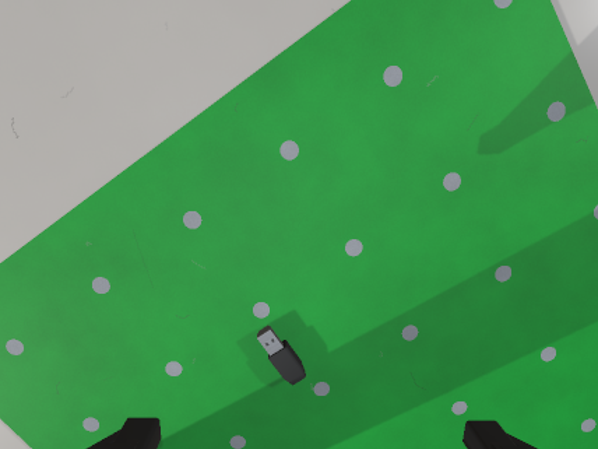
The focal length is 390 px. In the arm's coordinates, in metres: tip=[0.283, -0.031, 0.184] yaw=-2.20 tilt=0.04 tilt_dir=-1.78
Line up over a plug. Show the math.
Plug: pixel (281, 355)
Going straight down, the gripper lands at: (293, 313)
Gap right in the image ≈ -0.006 m
Gap up in the image ≈ -0.018 m
Image right, in the arm's axes = (cos(yaw), sin(yaw)) = (cos(-2.20), sin(-2.20)) = (-0.589, -0.808)
Image up, in the arm's axes = (-sin(yaw), cos(yaw)) = (0.808, -0.589)
Move = gap right × image right + gap up × image up = -0.006 × (-0.589, -0.808) + (-0.018) × (0.808, -0.589) = (-0.011, 0.015) m
Goal = tip + move = (0.283, -0.031) + (-0.011, 0.015) = (0.272, -0.016) m
Length of the move = √((-0.011)² + 0.015²) = 0.019 m
Lined up before the move (within 0.02 m)? 0.019 < 0.02, so yes
